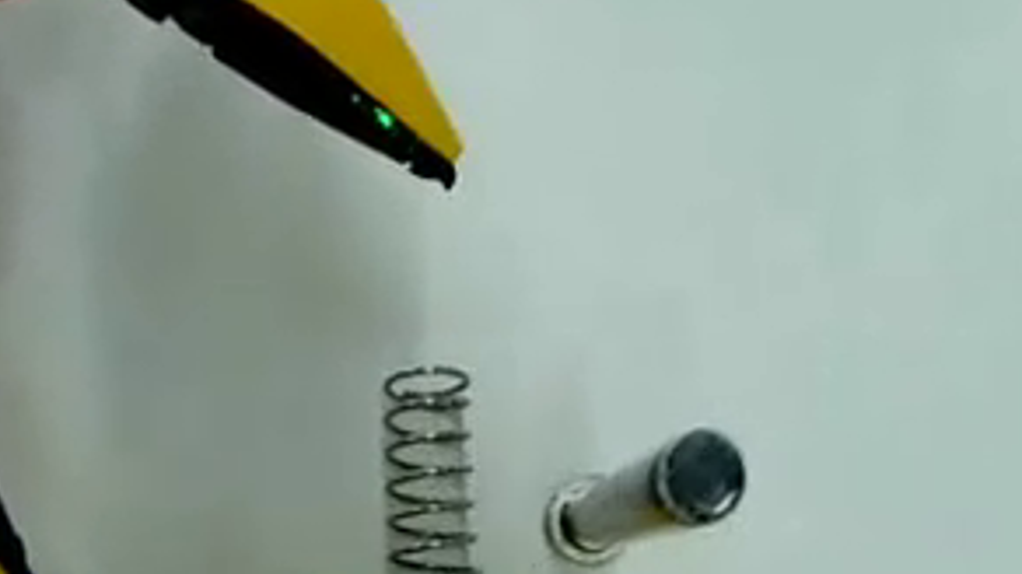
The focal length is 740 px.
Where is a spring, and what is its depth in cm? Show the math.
Location: (428, 400)
Edge pixels: (386, 513), (470, 511)
Apparent span = sqrt((470 - 386)**2 + (513 - 511)**2) = 84 px
True span ~ 1.5 cm
Distance from the camera = focal length * true span / apparent span = 740 * 1.5 / 84 = 13.2 cm
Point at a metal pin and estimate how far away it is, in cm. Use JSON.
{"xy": [684, 488], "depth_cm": 7.6}
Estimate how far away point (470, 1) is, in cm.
18.2
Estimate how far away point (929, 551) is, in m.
0.124
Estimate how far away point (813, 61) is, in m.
0.179
